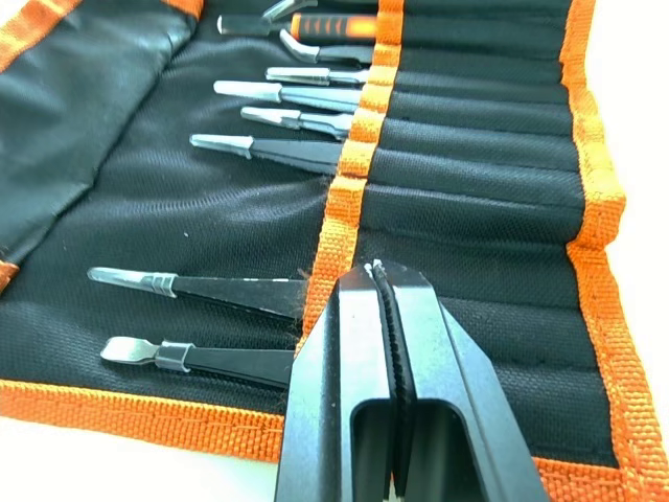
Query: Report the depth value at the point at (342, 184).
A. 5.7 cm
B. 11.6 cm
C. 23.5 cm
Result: B
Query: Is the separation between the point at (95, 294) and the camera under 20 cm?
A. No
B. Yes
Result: B
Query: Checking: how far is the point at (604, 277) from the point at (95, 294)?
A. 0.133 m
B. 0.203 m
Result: A
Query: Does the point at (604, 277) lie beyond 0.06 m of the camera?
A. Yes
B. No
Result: A
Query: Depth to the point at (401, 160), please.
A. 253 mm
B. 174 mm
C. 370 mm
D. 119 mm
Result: D
